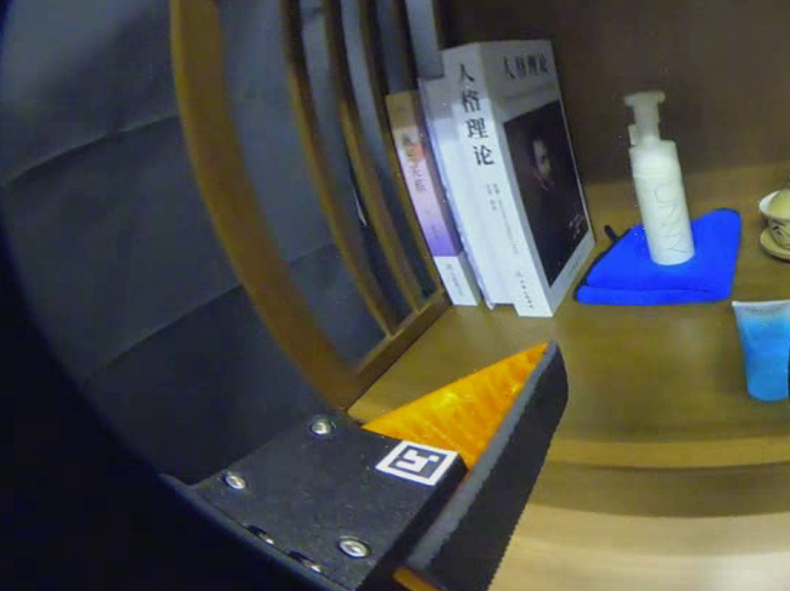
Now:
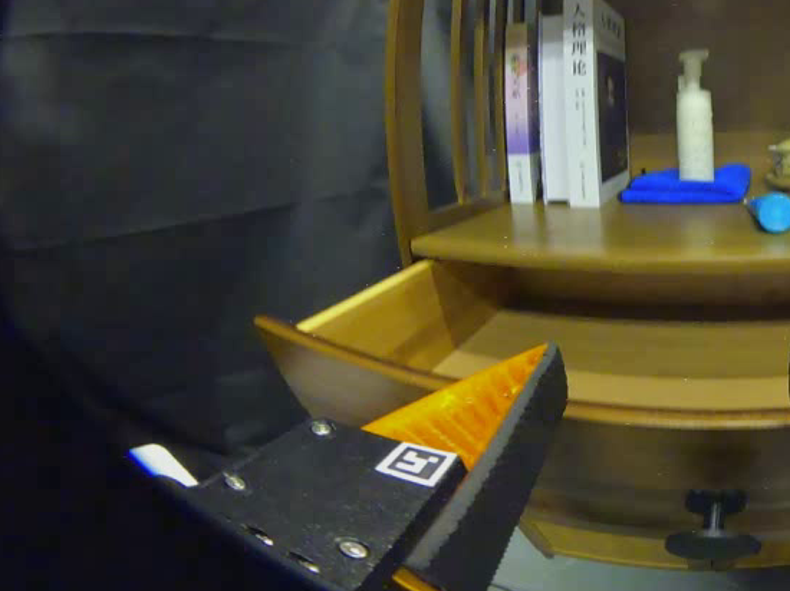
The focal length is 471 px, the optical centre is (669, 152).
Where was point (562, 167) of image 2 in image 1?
[497, 273]
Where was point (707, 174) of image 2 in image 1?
[683, 250]
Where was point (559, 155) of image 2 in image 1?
[490, 260]
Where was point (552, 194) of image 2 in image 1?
[495, 298]
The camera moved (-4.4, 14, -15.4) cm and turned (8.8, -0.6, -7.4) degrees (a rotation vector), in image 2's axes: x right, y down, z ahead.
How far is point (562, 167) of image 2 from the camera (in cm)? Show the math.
In image 1: (497, 273)
Lens distortion: too large to triangulate
Estimated depth ~ 51.6 cm
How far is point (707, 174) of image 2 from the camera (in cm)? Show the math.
In image 1: (683, 250)
Lens distortion: too large to triangulate
Estimated depth ~ 55.8 cm
